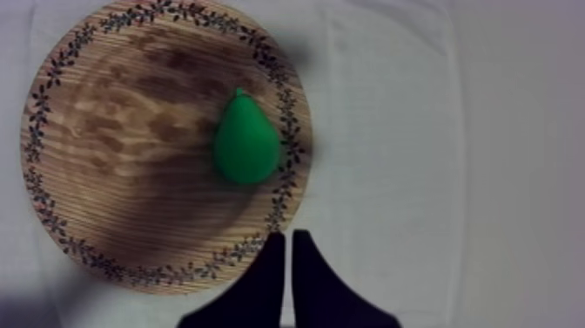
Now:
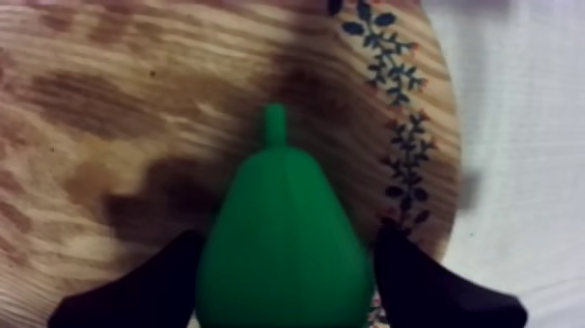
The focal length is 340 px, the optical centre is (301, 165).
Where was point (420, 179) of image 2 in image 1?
[294, 118]
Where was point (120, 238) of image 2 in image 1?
[172, 147]
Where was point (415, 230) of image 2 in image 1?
[295, 135]
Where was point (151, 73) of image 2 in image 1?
[193, 79]
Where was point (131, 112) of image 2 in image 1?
[184, 92]
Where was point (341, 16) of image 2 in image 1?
[258, 58]
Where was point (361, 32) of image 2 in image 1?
[264, 63]
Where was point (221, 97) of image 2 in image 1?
[218, 87]
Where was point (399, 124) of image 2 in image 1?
[281, 93]
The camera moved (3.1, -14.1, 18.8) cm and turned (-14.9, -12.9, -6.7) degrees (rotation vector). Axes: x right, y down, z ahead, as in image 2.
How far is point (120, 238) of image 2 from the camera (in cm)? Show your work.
Same point in image 1: (172, 147)
Lens distortion: too large to triangulate
Estimated depth ~ 12.8 cm
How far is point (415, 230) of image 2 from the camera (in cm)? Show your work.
Same point in image 1: (295, 135)
Lens distortion: too large to triangulate
Estimated depth ~ 13.3 cm
